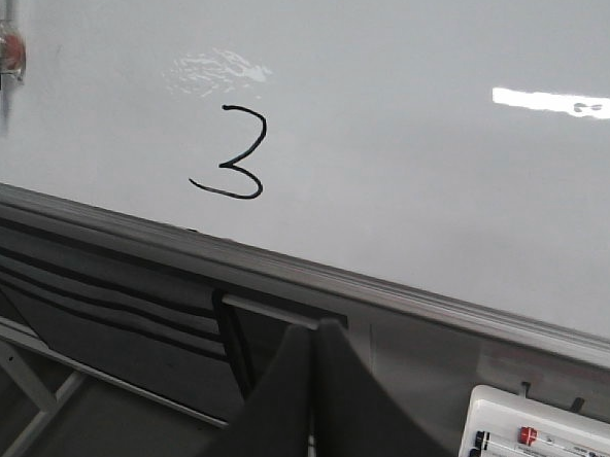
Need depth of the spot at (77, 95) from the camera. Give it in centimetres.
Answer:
approx. 42.8 centimeters
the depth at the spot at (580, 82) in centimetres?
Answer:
approx. 27.8 centimeters
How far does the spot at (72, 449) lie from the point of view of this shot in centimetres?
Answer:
approx. 117.2 centimeters
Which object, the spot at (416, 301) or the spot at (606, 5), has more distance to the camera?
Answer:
the spot at (416, 301)
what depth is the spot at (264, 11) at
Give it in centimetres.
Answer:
approx. 34.6 centimeters
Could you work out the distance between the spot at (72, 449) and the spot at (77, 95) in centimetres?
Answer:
approx. 102.2 centimeters
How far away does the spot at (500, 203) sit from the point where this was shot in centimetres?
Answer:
approx. 30.7 centimeters
